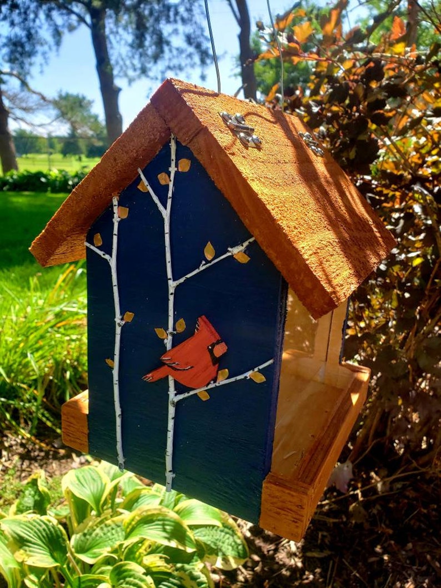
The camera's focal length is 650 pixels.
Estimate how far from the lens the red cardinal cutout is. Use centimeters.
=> 44.0
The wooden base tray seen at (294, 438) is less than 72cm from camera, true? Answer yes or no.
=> yes
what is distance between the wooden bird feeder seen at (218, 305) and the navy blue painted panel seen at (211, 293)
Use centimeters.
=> 0.9
